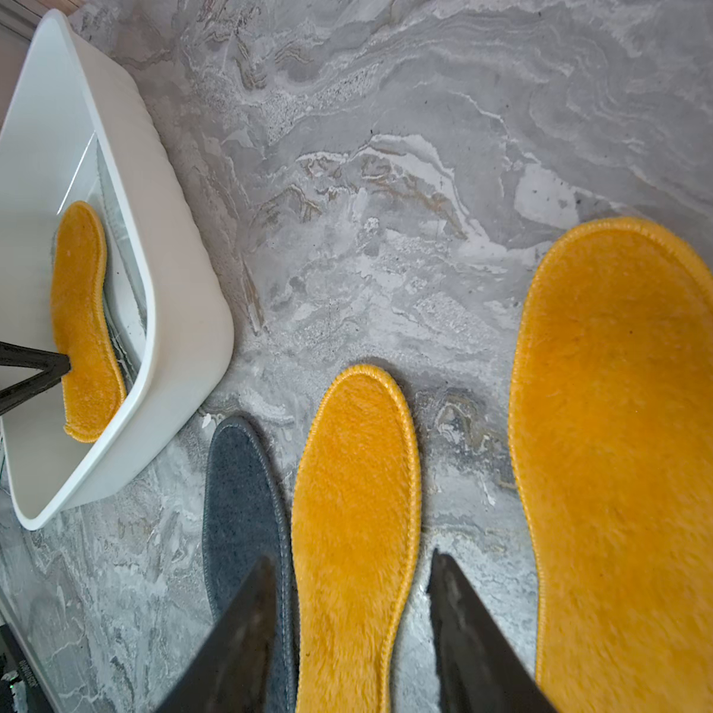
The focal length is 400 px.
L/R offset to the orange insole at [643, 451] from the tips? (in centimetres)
10.3 cm right
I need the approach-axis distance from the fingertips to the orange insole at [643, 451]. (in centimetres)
5.3 cm
